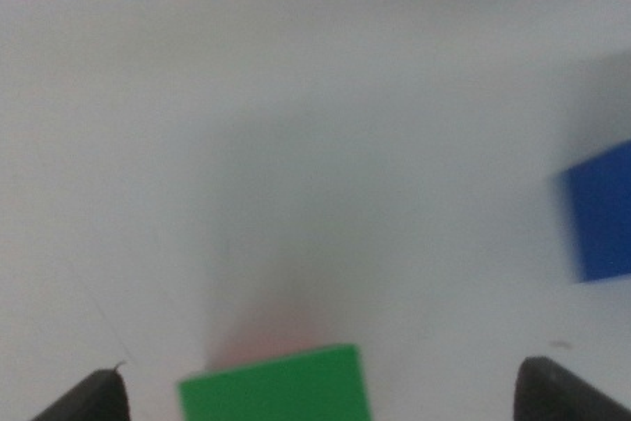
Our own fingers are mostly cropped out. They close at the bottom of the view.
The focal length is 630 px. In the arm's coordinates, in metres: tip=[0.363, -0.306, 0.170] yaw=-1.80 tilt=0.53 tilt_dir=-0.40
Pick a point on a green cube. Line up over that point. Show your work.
Green cube: pixel (277, 410)
Going straight down, the gripper lands at: (299, 382)
Offset right in the image ~ -0.006 m
Offset up in the image ~ -0.008 m
Image right, in the arm's axes = (cos(yaw), sin(yaw)) = (cos(-1.80), sin(-1.80)) = (-0.227, -0.974)
Image up, in the arm's axes = (-sin(yaw), cos(yaw)) = (0.974, -0.227)
Move = offset right * image right + offset up * image up = -0.006 * (-0.227, -0.974) + (-0.008) * (0.974, -0.227) = (-0.006, 0.008) m
New position = tip + move = (0.363, -0.306) + (-0.006, 0.008) = (0.357, -0.298) m
Length of the move = sqrt((-0.006)**2 + 0.008**2) = 0.010 m
Lined up before the move (within 0.02 m)? 0.010 < 0.02, so yes
